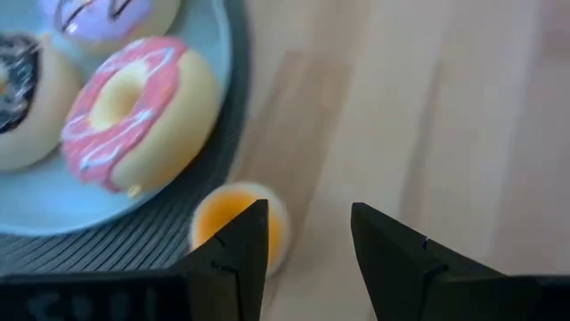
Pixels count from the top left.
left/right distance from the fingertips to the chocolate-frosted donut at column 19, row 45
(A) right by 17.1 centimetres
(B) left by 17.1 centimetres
(B)
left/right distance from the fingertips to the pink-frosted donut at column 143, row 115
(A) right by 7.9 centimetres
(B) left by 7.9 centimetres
(B)
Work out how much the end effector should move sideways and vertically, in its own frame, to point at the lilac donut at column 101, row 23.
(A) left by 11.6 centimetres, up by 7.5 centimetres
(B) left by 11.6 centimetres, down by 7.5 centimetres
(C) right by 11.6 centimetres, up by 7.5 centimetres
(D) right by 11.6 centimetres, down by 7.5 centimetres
(A)
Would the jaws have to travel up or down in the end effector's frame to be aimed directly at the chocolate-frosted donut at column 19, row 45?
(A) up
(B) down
(A)
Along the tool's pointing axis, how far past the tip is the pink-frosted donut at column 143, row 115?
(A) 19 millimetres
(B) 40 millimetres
(B)
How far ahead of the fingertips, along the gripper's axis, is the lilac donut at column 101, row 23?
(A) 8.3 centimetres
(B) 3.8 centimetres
(A)
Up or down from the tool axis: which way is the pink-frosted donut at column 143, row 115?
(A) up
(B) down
(A)
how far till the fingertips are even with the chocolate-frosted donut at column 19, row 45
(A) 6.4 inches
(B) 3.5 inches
(B)
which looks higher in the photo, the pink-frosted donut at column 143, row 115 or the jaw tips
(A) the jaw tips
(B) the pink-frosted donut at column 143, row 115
(B)
